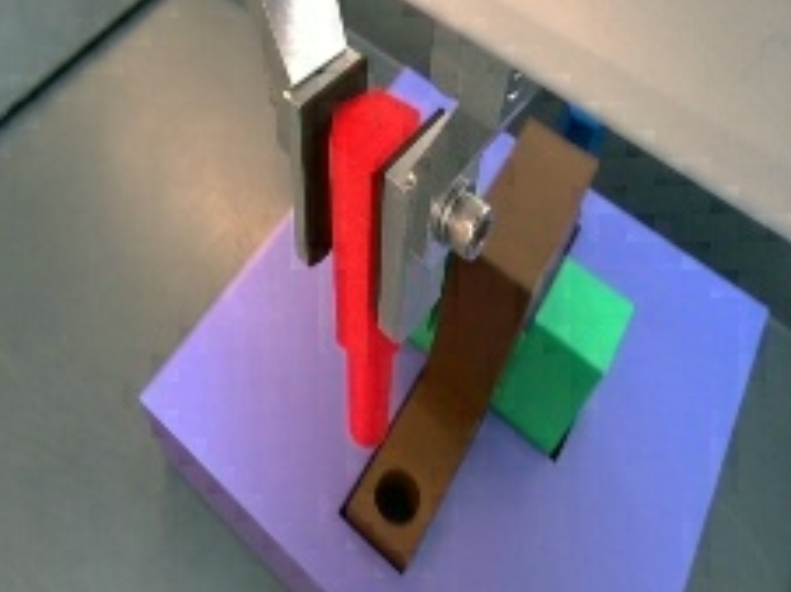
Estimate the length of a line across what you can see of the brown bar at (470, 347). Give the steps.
Actual span ≈ 2.8 cm
Edge pixels: (438, 331), (504, 364)
Span in pixels = √((504 - 438)² + (364 - 331)²) = 74 px
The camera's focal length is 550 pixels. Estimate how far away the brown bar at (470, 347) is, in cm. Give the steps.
Distance from the camera = focal length × actual span / span in pixels = 550 × 2.8 / 74 = 20.8 cm
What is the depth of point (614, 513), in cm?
24.1
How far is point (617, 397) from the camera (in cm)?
26.3
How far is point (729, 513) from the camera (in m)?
0.30
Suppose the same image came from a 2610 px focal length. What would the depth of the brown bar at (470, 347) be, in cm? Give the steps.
Distance from the camera = focal length × actual span / span in pixels = 2610 × 2.8 / 74 = 98.8 cm
